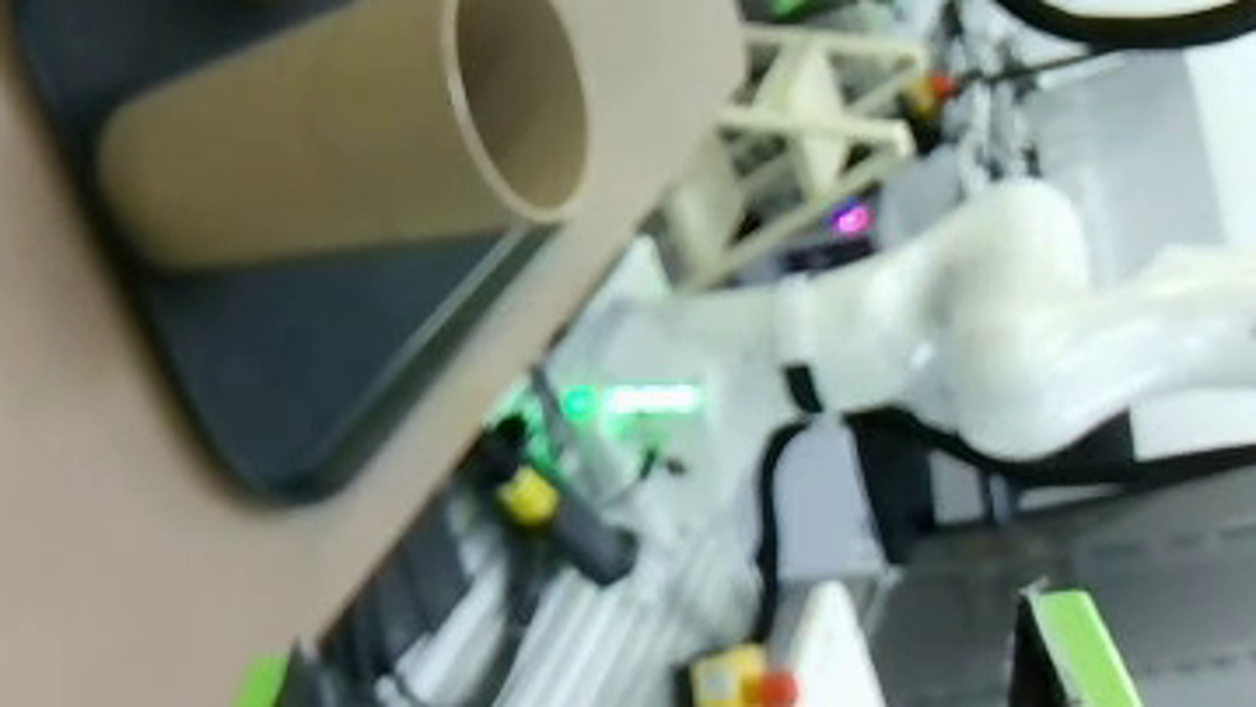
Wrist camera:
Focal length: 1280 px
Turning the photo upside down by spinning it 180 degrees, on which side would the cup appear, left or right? right
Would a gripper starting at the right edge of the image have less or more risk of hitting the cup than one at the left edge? less
